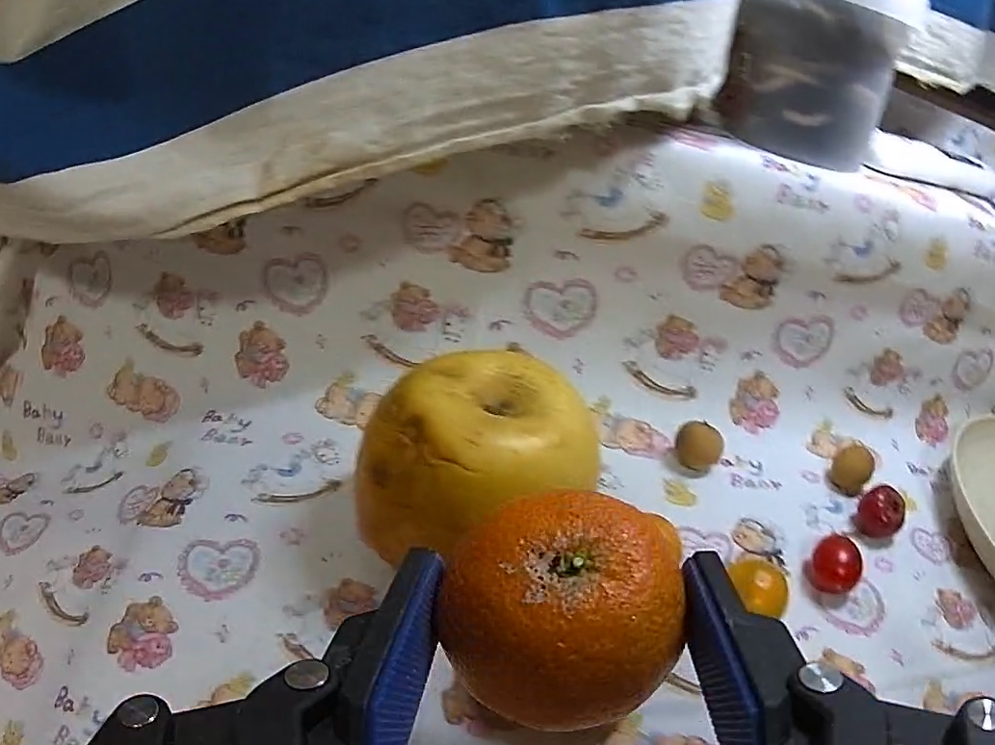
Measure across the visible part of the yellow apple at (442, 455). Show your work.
Physical size: about 8.5 cm
Edge pixels: (355, 494), (579, 394)
Apparent size = sqrt((579 - 355)^2 + (494 - 394)^2) = 245 px
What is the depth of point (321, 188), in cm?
19.8
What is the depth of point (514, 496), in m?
0.179
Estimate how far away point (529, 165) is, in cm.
24.4
